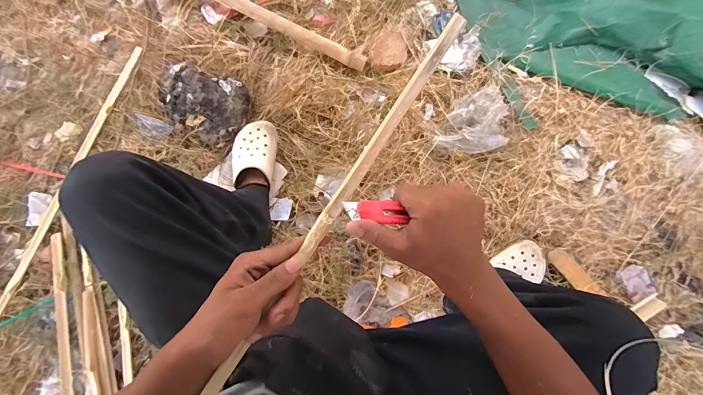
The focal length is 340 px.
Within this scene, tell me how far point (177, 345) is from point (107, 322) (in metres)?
0.66

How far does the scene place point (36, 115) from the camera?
0.88 m

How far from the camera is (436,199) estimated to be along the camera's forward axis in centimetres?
30.7

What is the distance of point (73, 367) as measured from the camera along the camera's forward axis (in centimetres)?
77.3

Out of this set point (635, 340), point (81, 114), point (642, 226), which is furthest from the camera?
point (81, 114)

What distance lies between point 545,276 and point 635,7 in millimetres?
740

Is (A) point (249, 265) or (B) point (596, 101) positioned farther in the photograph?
(B) point (596, 101)

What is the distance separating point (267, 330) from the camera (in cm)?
30.8

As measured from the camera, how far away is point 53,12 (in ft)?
3.06

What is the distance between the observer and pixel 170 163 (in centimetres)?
83.5

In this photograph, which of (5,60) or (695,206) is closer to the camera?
(695,206)

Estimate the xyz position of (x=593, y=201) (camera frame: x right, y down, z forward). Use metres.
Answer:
(0.576, 0.009, 0.801)

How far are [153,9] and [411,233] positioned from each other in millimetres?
1058

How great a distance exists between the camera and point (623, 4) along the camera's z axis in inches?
34.45

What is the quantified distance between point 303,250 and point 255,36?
835 mm

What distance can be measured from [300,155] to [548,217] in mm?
622

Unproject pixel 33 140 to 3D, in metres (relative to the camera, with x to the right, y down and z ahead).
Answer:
(-0.819, -0.146, 0.869)

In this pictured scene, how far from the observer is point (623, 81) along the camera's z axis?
858mm

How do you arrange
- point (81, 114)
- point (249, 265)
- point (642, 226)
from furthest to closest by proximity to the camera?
point (81, 114)
point (642, 226)
point (249, 265)

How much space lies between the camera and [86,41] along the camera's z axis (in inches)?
36.80

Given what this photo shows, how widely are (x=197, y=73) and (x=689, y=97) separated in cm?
128.4

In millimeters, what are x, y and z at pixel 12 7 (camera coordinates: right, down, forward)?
(-931, -521, 925)

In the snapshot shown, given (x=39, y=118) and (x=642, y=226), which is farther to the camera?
(x=39, y=118)
